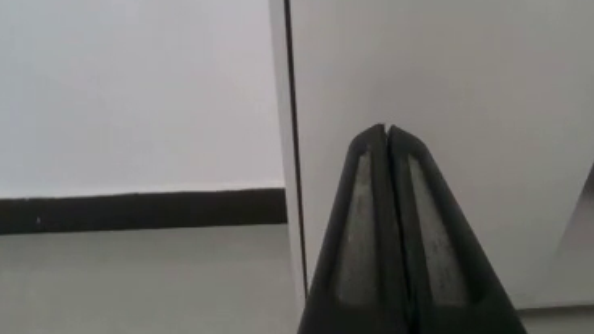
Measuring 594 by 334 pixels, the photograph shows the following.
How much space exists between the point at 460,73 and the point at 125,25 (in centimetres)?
48.9

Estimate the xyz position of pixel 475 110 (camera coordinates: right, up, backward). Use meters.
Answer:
(0.142, 0.045, -0.409)

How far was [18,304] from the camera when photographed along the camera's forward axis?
2.786ft

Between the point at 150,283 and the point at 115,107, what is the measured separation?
0.924ft

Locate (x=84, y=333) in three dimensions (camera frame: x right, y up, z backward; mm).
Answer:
(-311, -246, -807)

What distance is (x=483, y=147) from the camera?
1.427ft

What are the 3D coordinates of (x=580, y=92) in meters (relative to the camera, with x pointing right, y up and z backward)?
(0.227, 0.060, -0.403)

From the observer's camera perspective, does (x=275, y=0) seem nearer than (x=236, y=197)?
Yes

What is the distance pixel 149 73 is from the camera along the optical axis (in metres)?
0.757

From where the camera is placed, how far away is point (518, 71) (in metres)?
0.386

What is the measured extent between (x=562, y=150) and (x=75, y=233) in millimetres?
802

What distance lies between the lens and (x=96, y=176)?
0.881 m

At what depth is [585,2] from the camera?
35.1 cm

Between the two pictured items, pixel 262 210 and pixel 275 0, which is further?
pixel 262 210

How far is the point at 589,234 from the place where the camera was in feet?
2.274

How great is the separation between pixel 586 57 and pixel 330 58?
0.196m

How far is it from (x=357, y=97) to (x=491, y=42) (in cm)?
10.5

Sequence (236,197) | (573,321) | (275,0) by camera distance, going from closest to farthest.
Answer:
(275,0) → (573,321) → (236,197)

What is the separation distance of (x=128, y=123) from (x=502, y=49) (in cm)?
59.6

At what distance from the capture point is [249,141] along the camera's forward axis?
83.7 centimetres

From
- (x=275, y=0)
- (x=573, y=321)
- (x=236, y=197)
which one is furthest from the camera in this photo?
(x=236, y=197)

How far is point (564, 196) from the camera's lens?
481 millimetres

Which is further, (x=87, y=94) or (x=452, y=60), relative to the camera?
(x=87, y=94)
